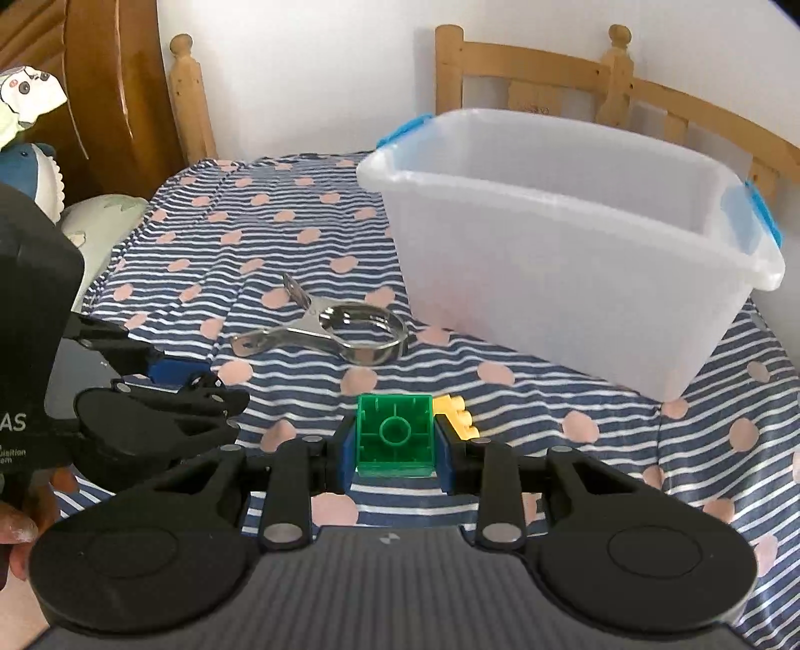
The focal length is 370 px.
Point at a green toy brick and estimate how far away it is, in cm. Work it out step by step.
Pixel: (393, 425)
Edges: (395, 395), (395, 476)
Size in pixels = 476 - 395 = 81 px
Physical size ≈ 2.9 cm
Distance from the camera = focal length * physical size / size in pixels = 370 * 2.9 / 81 = 13.2 cm
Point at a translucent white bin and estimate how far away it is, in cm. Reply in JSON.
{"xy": [609, 253], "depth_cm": 16.2}
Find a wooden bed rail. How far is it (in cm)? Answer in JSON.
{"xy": [537, 75], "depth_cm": 44.3}
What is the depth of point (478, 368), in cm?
24.6
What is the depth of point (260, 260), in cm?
36.6
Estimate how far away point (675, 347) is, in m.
0.175
